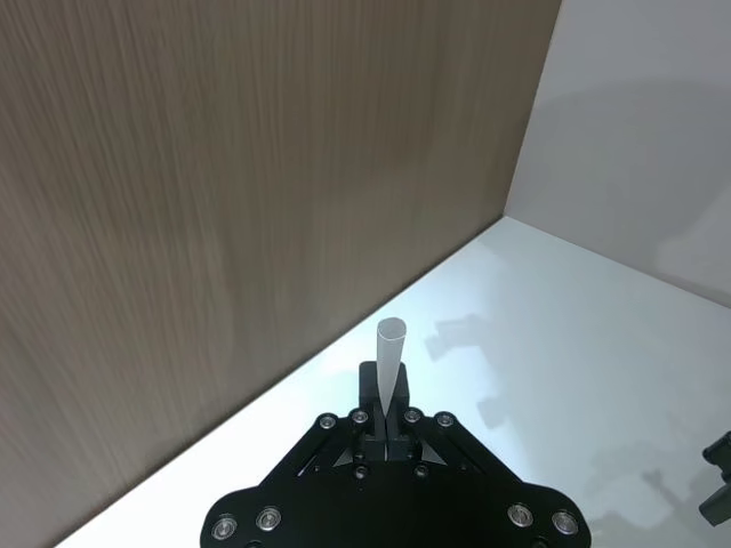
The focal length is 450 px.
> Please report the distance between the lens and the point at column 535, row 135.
The range from the camera to the point at column 535, row 135 is 71.8 cm.
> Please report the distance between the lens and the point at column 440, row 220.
The range from the camera to the point at column 440, row 220 is 62.4 cm.
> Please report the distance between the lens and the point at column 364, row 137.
The range from the camera to the point at column 364, row 137 is 40.9 cm.
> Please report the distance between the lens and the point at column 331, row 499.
The range from the camera to the point at column 331, row 499 is 12.4 cm.
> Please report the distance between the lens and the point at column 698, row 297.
The range from the camera to the point at column 698, row 297 is 66.0 cm.
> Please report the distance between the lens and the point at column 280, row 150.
The range from the camera to the point at column 280, row 150 is 33.7 cm.
